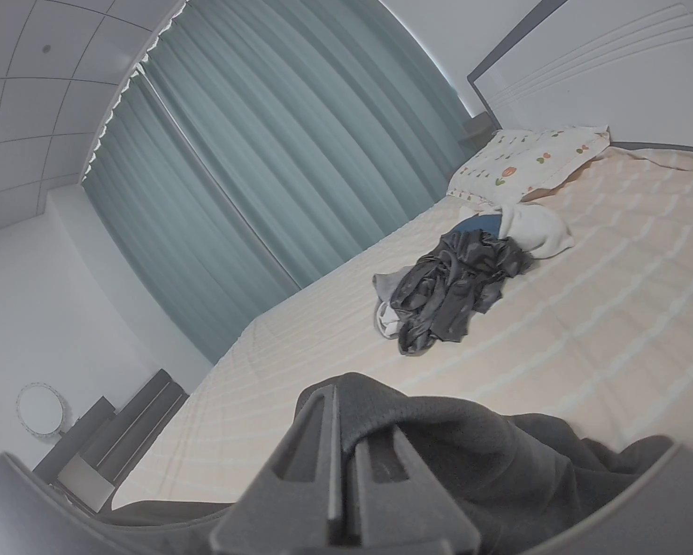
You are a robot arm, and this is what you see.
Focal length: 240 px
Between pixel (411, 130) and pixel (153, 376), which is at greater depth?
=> pixel (153, 376)
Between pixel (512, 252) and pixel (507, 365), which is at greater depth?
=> pixel (512, 252)
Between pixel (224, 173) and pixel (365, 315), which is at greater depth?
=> pixel (224, 173)
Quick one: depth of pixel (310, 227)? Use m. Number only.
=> 1.71
